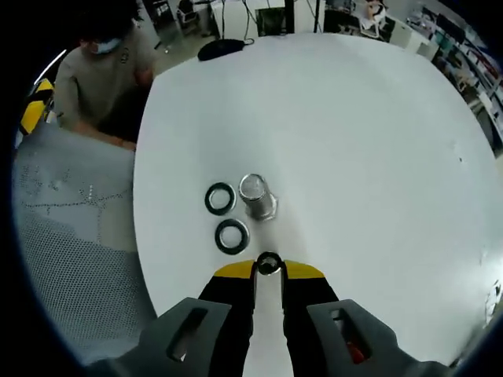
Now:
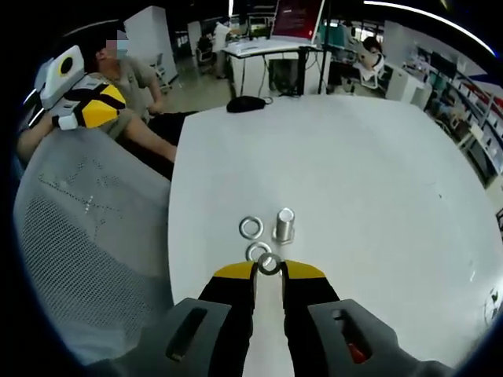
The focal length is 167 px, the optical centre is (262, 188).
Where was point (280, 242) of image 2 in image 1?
[260, 218]
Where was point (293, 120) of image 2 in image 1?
[278, 58]
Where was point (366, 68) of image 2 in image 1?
[366, 17]
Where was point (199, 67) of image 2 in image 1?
[182, 30]
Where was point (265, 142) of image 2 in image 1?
[241, 85]
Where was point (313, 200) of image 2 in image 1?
[305, 155]
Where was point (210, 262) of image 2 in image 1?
[176, 244]
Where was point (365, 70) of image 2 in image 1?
[364, 19]
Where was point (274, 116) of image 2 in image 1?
[254, 56]
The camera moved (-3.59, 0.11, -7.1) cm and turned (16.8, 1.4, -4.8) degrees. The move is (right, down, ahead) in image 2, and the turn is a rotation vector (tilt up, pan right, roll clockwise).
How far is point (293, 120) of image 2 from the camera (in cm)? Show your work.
Match in image 1: (278, 58)
Lens distortion: too large to triangulate
Depth by eye ≈ 39.2 cm
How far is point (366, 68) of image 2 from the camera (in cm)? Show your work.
Match in image 1: (366, 17)
Lens distortion: too large to triangulate
Depth by eye ≈ 138.1 cm
